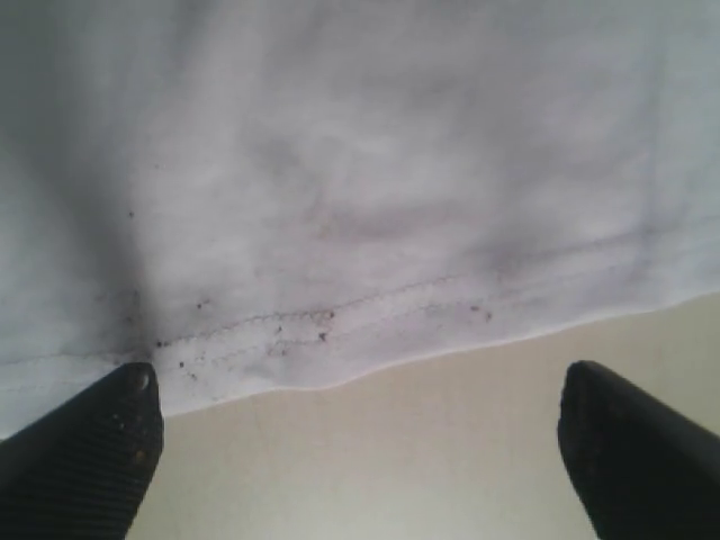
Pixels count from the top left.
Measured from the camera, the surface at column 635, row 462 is 0.092 metres away.
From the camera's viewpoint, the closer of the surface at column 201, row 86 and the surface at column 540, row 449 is the surface at column 201, row 86.
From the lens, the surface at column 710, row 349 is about 0.145 metres away.
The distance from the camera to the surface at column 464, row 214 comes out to 0.128 metres.
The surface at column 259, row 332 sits 0.131 metres from the camera.
